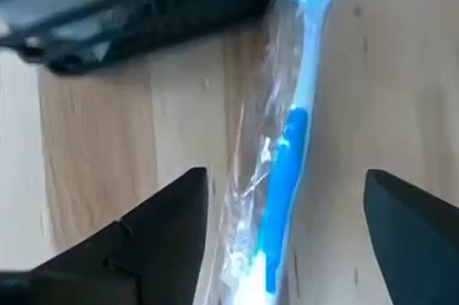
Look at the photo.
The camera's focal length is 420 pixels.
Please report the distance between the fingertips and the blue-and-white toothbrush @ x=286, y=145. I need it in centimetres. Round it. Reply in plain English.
Approximately 3 cm.

